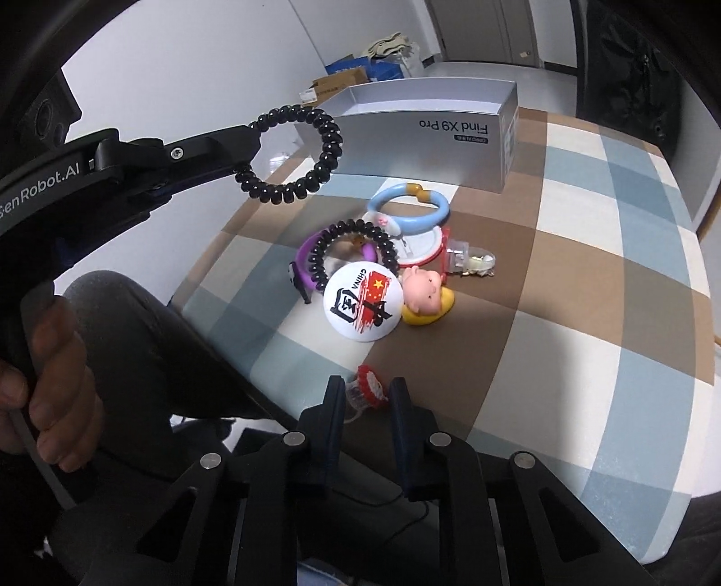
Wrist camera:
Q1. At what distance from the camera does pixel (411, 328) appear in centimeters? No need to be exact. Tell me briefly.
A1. Estimated at 14 centimetres.

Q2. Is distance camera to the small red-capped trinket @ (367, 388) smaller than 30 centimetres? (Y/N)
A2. Y.

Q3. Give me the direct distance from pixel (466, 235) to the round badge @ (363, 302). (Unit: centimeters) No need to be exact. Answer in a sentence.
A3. My estimate is 8 centimetres.

